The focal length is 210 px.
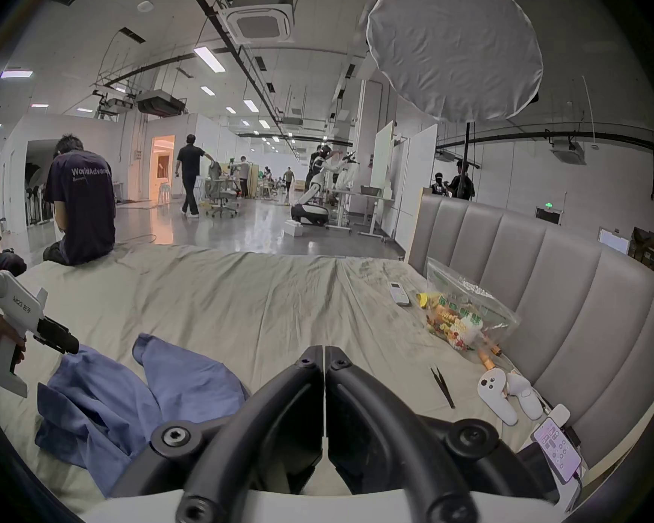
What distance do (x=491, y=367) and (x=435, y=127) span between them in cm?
262.7

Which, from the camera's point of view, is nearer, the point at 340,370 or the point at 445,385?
the point at 340,370

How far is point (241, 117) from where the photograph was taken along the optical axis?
5.843 meters

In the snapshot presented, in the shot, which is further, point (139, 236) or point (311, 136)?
point (311, 136)

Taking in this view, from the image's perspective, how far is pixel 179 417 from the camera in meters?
0.213

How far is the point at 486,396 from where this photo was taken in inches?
11.26

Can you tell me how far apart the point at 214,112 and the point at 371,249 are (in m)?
7.109

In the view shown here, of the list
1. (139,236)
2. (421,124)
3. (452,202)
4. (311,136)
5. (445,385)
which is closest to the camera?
(445,385)

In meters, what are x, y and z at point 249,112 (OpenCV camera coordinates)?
(-2.604, -5.024, 5.766)

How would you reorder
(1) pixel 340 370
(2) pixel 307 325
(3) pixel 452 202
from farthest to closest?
(3) pixel 452 202 → (2) pixel 307 325 → (1) pixel 340 370

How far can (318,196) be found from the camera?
413.2cm

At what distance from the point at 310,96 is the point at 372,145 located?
3071 mm

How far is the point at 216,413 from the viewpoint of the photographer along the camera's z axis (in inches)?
9.59

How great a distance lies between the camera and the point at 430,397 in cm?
31.3

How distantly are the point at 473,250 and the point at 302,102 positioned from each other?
7721 mm

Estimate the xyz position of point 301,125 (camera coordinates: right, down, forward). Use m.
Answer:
(-0.857, -4.594, 6.217)

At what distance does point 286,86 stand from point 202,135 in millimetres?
3210

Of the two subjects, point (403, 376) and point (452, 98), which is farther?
point (452, 98)

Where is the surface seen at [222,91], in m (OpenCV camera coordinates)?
(-3.451, -5.590, 4.968)

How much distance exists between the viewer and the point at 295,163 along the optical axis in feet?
20.825

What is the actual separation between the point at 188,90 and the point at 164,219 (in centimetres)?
488.4

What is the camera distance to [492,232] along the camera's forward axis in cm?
49.5

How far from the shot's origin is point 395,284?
75.0cm
